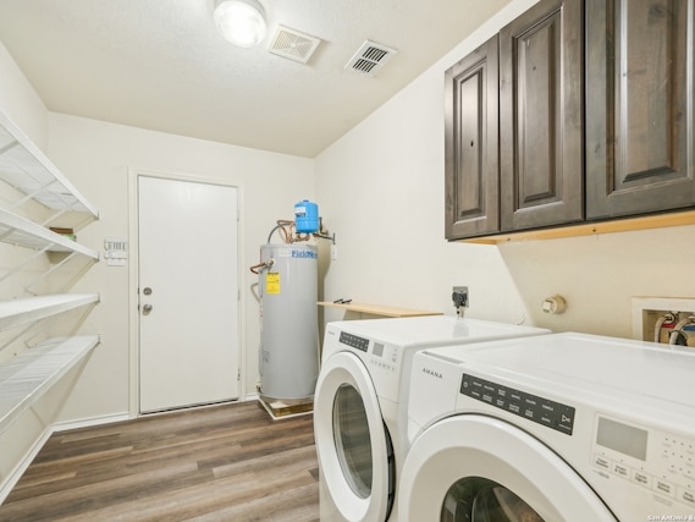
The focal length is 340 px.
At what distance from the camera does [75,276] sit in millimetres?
2817

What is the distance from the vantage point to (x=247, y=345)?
3.40 metres

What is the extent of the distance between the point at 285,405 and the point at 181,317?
1.22 meters

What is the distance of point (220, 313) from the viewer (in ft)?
10.8

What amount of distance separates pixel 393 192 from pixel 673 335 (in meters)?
1.74

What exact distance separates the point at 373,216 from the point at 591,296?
169cm

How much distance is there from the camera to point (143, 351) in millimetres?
3025

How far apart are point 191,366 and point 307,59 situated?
106 inches

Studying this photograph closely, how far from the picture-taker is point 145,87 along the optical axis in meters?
2.38

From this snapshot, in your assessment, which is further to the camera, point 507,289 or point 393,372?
point 507,289

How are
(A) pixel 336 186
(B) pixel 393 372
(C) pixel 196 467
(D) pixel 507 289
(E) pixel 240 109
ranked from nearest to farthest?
1. (B) pixel 393 372
2. (D) pixel 507 289
3. (C) pixel 196 467
4. (E) pixel 240 109
5. (A) pixel 336 186

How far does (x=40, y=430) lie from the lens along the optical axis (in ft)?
8.30

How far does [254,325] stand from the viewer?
344 centimetres

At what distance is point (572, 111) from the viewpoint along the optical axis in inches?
39.1

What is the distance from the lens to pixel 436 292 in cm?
205

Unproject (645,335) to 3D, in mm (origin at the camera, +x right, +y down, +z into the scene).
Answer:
(1004, 251, 1112)

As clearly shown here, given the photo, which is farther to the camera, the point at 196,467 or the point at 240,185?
the point at 240,185

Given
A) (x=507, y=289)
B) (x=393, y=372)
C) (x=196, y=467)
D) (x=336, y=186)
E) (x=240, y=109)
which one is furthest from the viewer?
(x=336, y=186)

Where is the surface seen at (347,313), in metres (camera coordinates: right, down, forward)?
(0.01, 0.46, 3.02)

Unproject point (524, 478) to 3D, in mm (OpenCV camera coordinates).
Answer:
(304, 373, 575)

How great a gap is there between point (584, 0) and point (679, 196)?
25.3 inches

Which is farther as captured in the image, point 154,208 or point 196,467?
point 154,208

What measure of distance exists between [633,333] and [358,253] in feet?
6.63
